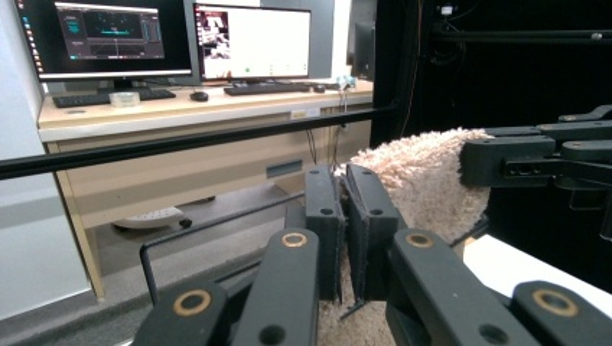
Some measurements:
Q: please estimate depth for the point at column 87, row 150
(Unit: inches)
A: 31.5 in
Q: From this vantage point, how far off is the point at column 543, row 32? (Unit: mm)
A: 1019 mm
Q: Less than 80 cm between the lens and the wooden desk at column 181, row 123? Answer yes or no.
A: no
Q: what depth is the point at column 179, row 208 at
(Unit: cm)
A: 187.6 cm
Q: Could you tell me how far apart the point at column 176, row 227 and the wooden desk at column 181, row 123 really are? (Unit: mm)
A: 751 mm
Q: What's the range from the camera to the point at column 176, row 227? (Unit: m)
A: 1.698 m
